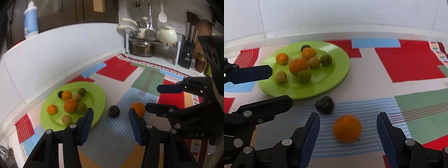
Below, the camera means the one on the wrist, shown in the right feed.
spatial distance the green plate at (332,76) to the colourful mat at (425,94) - 199 mm
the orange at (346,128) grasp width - 39 mm
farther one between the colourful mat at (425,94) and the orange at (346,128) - the colourful mat
